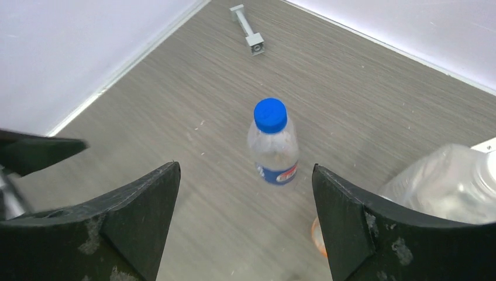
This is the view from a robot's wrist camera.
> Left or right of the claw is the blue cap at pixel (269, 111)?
Right.
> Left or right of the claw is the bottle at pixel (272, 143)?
Right.
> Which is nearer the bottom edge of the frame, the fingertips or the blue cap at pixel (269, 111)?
The fingertips.
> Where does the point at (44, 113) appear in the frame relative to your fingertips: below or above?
Above.
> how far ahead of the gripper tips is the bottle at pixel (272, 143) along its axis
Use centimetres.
8.3 centimetres.
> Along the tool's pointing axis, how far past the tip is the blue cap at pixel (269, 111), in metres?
0.087 metres.
